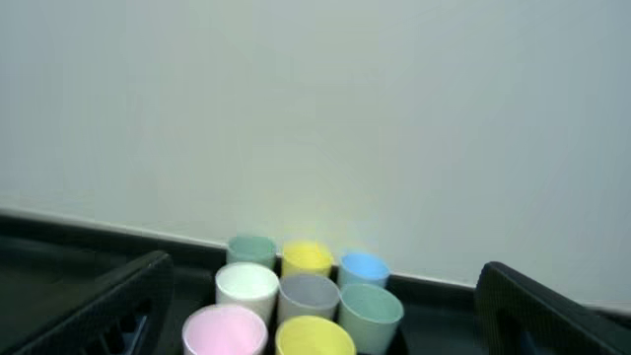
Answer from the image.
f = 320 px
depth from camera for the spot at 286,278
A) 41 centimeters B) 63 centimeters
A) 41 centimeters
Which one is farther, camera-wise: the spot at 455,305 or the spot at 82,54?
A) the spot at 82,54 B) the spot at 455,305
B) the spot at 455,305
What's the z-distance of the spot at 239,271 from the camera?
A) 76 centimeters B) 41 centimeters C) 22 centimeters D) 12 centimeters
B) 41 centimeters
distance camera the spot at 383,55
A) 86 centimeters B) 46 centimeters
B) 46 centimeters
